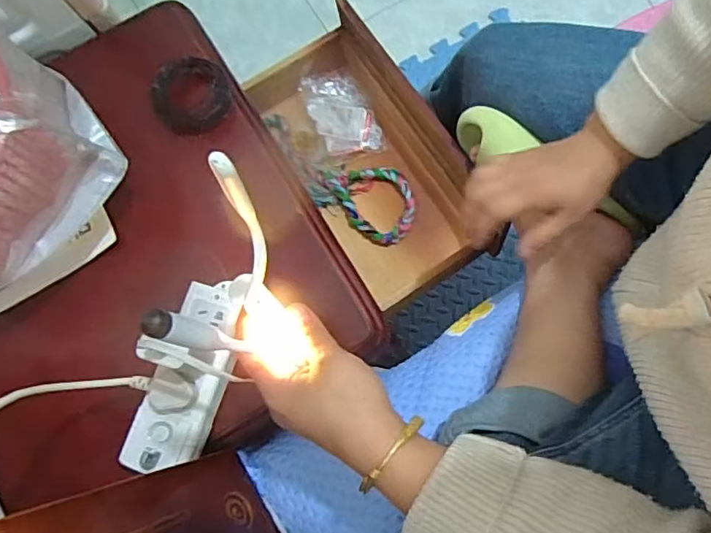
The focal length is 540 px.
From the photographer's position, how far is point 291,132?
0.776 m

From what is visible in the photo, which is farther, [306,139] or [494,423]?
[306,139]

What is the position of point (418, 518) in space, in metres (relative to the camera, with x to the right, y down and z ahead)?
(0.037, 0.147, 0.305)

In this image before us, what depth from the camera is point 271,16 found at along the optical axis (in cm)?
117.4

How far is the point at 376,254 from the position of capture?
0.730 m

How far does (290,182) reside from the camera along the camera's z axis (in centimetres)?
56.6

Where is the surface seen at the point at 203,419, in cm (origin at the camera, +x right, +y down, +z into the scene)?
(-12.9, 13.6, 49.6)

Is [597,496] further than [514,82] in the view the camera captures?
No

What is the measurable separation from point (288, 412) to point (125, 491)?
0.139m

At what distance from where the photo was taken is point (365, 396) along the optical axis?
343 mm

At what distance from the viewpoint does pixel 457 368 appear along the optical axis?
50.9 centimetres

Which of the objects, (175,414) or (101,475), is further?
(101,475)

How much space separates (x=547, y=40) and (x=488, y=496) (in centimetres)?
45.4

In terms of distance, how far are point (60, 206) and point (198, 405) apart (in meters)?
0.210

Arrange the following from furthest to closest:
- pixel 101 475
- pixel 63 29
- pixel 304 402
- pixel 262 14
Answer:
pixel 262 14 → pixel 63 29 → pixel 101 475 → pixel 304 402

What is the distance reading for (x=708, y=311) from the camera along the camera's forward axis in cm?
20.4

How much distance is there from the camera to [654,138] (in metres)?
0.395

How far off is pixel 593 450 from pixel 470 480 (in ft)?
0.380

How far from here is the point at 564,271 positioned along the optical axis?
1.636ft

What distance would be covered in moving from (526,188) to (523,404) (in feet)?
0.571

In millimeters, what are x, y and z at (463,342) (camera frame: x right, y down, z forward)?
(109, 77, 530)

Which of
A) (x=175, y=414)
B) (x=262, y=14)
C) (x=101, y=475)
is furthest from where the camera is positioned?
(x=262, y=14)

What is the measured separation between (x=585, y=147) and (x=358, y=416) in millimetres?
281
